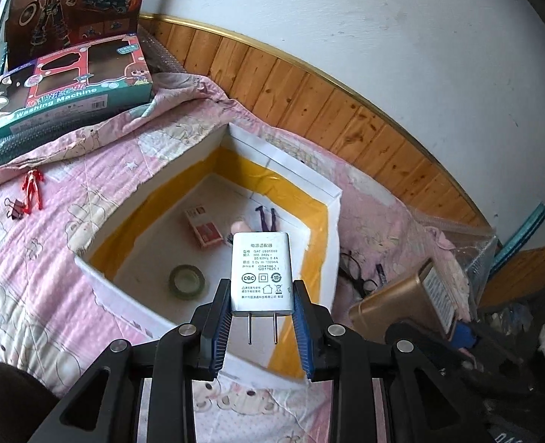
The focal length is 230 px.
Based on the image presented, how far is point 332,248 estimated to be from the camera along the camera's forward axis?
297mm

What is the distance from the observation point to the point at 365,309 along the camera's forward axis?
0.12 metres

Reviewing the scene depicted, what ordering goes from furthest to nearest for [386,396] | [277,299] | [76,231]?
[76,231] → [277,299] → [386,396]

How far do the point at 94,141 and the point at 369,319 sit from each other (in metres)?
0.49

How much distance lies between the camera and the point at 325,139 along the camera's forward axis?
69.2 cm

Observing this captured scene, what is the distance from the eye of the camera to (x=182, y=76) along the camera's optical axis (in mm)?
583

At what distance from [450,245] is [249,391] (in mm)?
920

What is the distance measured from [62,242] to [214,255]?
0.23 m

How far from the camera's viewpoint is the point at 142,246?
0.28m

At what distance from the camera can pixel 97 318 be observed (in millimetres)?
201

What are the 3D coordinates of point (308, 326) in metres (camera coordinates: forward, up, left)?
(0.081, -0.040, -0.014)

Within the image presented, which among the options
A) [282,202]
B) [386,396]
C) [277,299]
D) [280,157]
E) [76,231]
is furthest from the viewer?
[282,202]

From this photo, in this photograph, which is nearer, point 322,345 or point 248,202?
point 322,345

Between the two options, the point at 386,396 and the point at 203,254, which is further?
the point at 203,254

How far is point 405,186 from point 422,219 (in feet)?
0.56

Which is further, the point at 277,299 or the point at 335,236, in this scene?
the point at 335,236

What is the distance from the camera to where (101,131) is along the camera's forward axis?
13.06 inches

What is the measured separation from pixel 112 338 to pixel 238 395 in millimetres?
167

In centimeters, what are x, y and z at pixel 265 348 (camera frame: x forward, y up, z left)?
(27.8, -17.0, 0.7)

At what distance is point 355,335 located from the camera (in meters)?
0.07

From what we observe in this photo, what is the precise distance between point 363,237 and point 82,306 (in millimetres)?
573

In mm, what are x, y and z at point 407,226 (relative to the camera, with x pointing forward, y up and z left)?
(709, -14, -469)

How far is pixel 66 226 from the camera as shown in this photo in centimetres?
23.9
